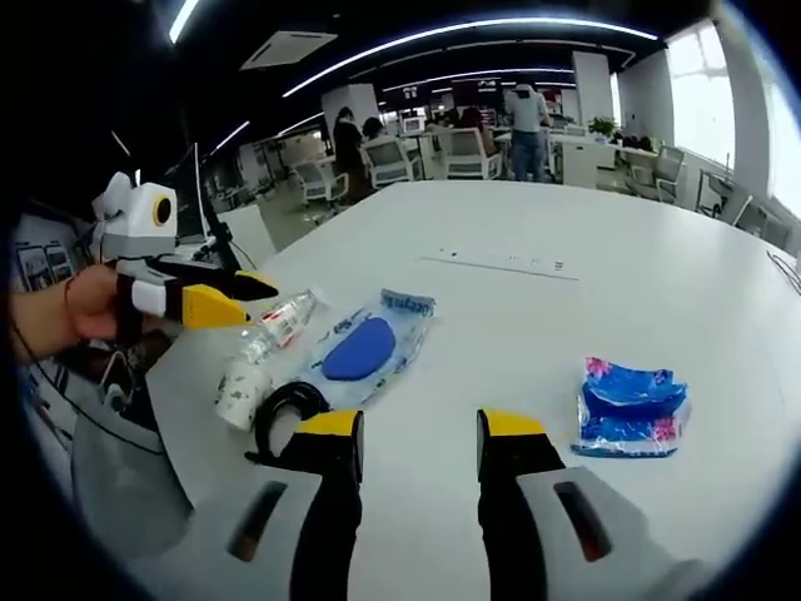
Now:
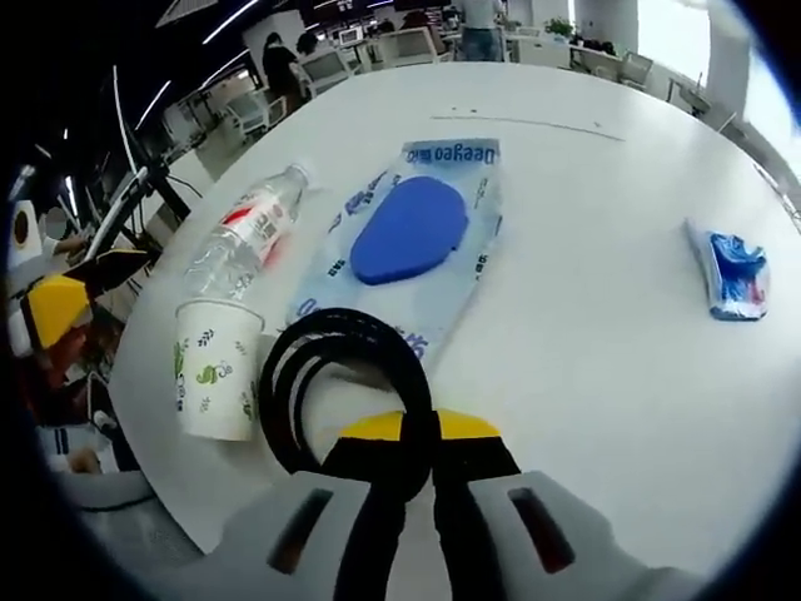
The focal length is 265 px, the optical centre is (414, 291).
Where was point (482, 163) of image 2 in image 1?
[419, 314]
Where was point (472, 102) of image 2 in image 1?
[462, 240]
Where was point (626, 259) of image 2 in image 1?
[491, 396]
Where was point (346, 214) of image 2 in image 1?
[333, 333]
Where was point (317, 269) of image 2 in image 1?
[306, 363]
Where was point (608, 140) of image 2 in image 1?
[560, 282]
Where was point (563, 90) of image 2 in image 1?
[556, 220]
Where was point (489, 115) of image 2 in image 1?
[464, 259]
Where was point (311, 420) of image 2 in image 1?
[278, 433]
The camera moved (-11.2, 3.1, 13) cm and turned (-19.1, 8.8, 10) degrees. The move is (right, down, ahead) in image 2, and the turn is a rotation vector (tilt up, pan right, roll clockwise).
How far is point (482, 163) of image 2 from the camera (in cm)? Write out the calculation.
Same point in image 1: (419, 314)
Lens distortion: too large to triangulate
Depth ≈ 21.0 cm
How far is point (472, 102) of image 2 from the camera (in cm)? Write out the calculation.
Same point in image 1: (462, 240)
Lens distortion: too large to triangulate
Depth ≈ 35.0 cm
